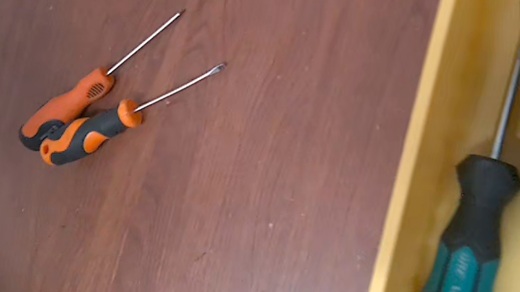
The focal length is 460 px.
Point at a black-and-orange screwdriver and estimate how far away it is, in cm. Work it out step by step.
Location: (73, 102)
Edges: (22, 143), (183, 10)
Span in pixels = √((183 − 22)² + (143 − 10)²) = 209 px
Real span ≈ 15.8 cm
Depth = focal length × real span / span in pixels = 460 × 15.8 / 209 = 34.8 cm
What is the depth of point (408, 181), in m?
0.18
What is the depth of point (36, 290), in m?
0.34
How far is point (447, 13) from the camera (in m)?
0.19
